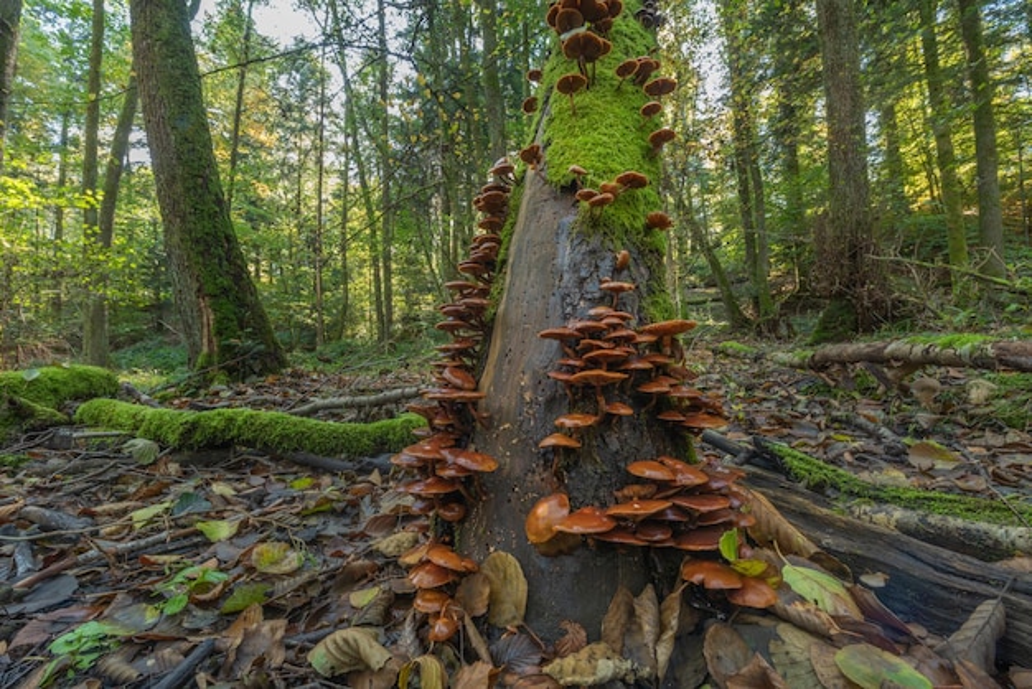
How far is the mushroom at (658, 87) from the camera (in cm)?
61.3
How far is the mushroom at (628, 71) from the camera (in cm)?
60.6
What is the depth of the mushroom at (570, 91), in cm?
57.1
